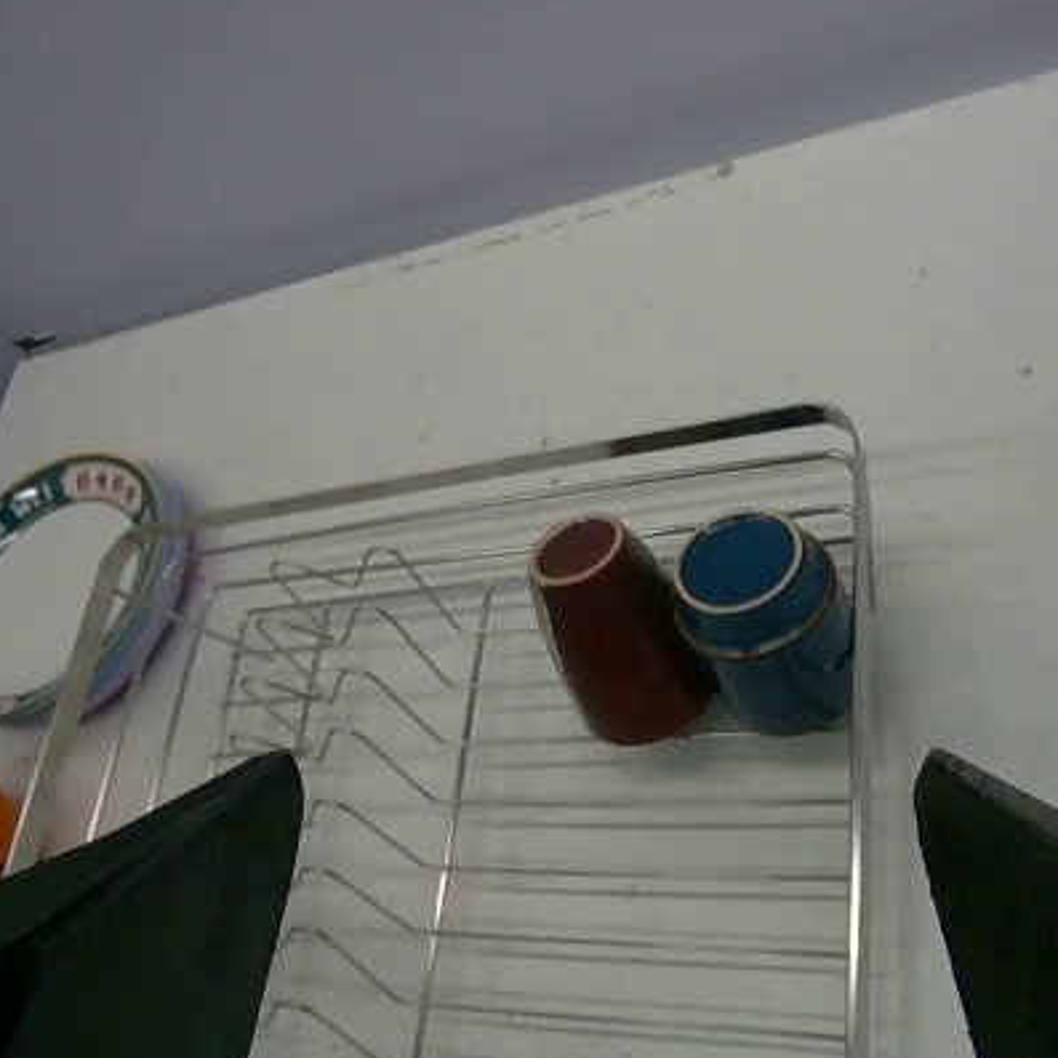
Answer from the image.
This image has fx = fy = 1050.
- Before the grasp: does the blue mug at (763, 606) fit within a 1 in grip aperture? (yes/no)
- no
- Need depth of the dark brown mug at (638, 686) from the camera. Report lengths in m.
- I'd estimate 0.427 m.
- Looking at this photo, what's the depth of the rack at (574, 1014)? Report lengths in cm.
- The camera is 45.7 cm from the rack at (574, 1014).
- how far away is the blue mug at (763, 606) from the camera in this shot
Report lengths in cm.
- About 37.3 cm.
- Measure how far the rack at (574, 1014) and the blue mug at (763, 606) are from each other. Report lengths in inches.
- Estimated: 8.2 in.
